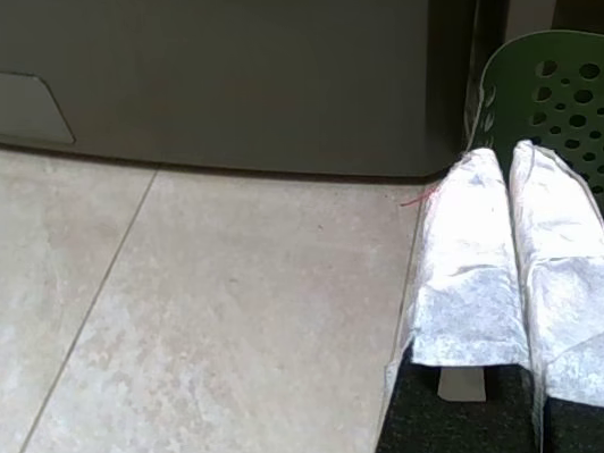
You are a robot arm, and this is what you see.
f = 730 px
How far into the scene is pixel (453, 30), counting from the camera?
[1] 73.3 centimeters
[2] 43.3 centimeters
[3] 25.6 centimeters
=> 1
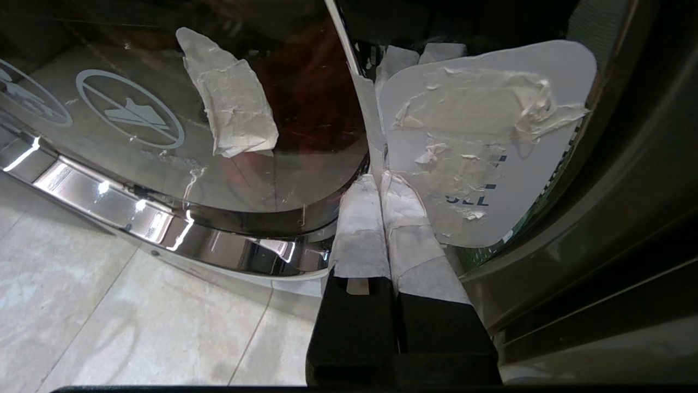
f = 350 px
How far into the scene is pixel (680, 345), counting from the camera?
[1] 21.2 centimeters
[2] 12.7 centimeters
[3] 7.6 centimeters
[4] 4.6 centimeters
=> 1
